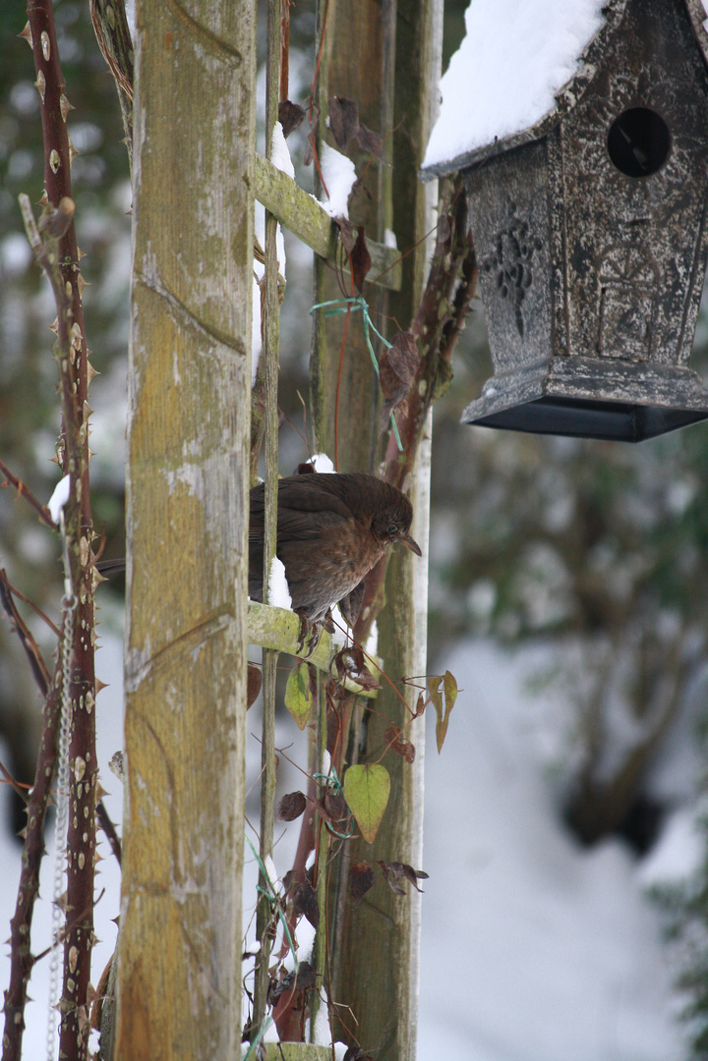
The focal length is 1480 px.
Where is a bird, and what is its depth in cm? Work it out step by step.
Location: (323, 539)
Endpoints: (100, 571), (412, 511)
Size in the image = sqrt((412 - 100)^2 + (571 - 511)^2) = 318 px
Real size: about 22.7 cm
Depth = focal length * real size / size in the image = 1480 * 22.7 / 318 = 105.6 cm
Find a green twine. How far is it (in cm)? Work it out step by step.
Location: (370, 325)
Endpoints: (344, 300), (399, 448)
Size in the image = sqrt((399 - 344)^2 + (448 - 300)^2) = 158 px
Real size: about 11.2 cm
Depth = focal length * real size / size in the image = 1480 * 11.2 / 158 = 104.9 cm
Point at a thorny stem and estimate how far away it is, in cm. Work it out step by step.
Location: (435, 359)
Endpoints: (361, 642), (459, 181)
Size in the image = sqrt((459 - 361)^2 + (642 - 181)^2) = 471 px
Real size: about 37.0 cm
Depth = focal length * real size / size in the image = 1480 * 37.0 / 471 = 116.3 cm
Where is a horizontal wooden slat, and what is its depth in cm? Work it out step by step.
Location: (318, 223)
Endpoints: (255, 176), (400, 284)
Size in the image = sqrt((400 - 255)^2 + (284 - 176)^2) = 181 px
Real size: about 11.9 cm
Depth = focal length * real size / size in the image = 1480 * 11.9 / 181 = 97.3 cm
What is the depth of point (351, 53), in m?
1.162
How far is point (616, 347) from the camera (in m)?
1.053
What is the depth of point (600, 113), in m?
1.049
